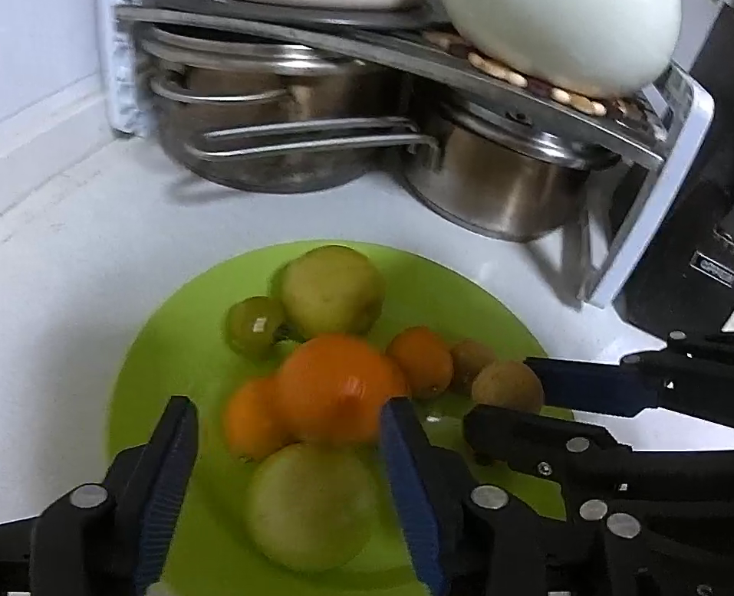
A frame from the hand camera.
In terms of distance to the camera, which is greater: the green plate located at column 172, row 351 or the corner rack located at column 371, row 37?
corner rack

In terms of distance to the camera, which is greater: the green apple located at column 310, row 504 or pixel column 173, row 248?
pixel column 173, row 248

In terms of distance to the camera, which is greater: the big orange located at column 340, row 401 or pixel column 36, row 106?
pixel column 36, row 106

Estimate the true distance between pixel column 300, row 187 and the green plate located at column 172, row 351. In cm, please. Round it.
17

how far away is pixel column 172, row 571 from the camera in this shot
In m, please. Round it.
0.14

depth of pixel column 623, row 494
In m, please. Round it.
0.10

